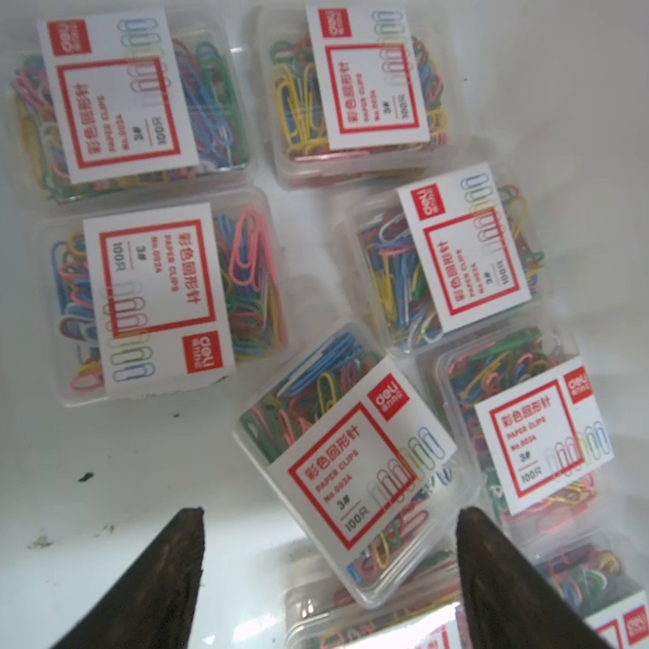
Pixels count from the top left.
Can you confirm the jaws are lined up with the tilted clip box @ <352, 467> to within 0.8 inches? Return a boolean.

True

